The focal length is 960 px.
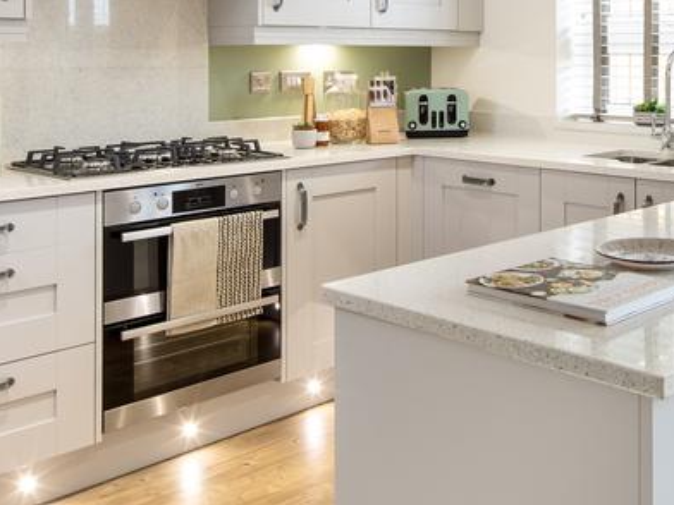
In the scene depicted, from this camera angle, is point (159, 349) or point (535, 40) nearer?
point (159, 349)

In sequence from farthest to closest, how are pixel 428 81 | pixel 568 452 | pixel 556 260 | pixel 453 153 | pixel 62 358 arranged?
1. pixel 428 81
2. pixel 453 153
3. pixel 62 358
4. pixel 556 260
5. pixel 568 452

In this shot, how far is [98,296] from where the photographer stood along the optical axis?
10.7ft

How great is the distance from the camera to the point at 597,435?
123 cm

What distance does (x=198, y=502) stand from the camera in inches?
126

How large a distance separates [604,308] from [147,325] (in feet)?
7.38

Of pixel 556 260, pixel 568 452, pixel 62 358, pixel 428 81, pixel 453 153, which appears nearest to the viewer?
pixel 568 452

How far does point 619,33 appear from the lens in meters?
3.96

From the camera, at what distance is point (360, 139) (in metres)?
4.32

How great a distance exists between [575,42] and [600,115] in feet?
1.21

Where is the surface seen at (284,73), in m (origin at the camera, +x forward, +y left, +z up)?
(4.23, 0.22, 0.78)

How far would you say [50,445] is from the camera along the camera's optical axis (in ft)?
10.6

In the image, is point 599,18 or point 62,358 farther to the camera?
point 599,18

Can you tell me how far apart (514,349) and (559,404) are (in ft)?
0.31

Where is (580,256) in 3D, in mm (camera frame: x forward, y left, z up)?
(1801, -465, -12)

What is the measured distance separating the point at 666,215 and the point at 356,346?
3.32 ft

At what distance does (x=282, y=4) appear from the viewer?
3.78m

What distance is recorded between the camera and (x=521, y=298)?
1450mm

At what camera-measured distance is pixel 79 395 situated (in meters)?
3.27

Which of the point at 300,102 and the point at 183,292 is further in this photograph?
the point at 300,102

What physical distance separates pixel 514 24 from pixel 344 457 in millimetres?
3117

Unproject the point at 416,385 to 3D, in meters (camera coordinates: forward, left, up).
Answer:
(1.49, -0.13, -0.20)

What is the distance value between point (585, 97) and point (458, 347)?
3.02m
